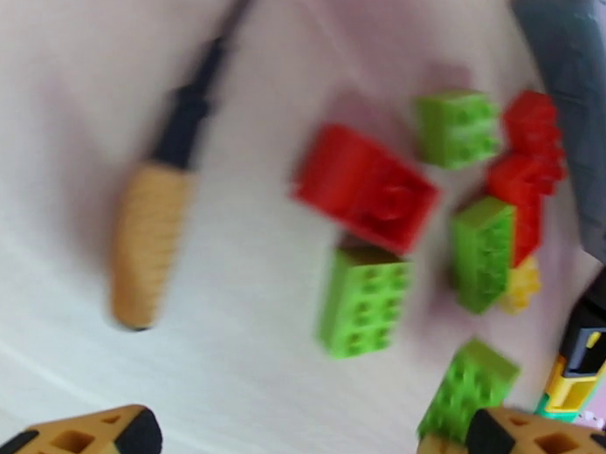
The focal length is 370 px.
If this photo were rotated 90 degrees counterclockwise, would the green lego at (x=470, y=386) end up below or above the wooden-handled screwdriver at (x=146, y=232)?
above
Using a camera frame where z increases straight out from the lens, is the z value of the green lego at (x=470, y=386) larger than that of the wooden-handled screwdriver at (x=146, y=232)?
yes
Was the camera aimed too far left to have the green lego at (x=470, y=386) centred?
yes
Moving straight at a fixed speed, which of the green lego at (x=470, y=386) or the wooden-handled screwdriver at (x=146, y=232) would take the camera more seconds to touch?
the green lego
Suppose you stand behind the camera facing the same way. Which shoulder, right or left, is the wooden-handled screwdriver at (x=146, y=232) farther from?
right
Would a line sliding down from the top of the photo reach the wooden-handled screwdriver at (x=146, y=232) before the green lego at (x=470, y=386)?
yes
